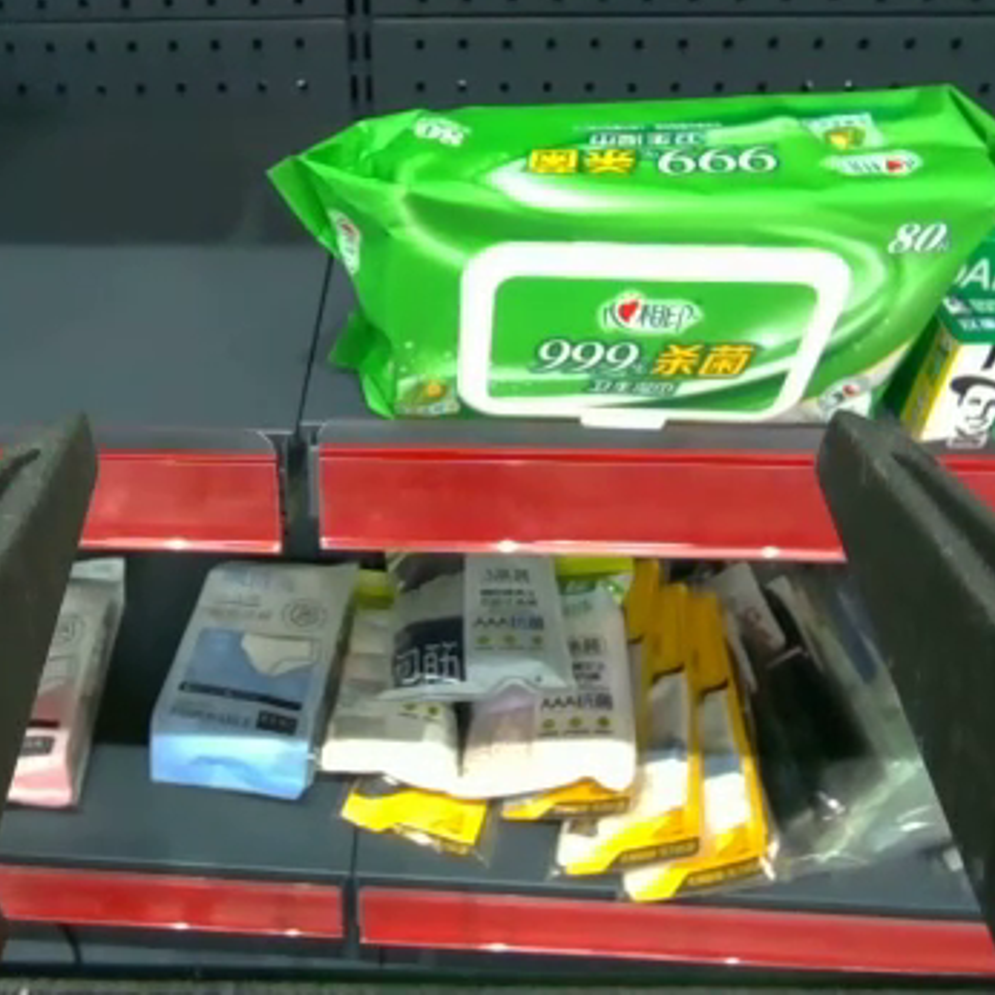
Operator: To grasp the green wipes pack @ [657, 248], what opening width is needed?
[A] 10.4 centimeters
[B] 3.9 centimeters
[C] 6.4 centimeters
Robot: [A]
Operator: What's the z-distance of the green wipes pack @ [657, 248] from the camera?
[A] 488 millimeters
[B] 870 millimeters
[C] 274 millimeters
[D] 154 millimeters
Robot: [C]
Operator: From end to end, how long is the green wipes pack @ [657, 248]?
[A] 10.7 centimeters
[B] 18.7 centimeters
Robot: [B]
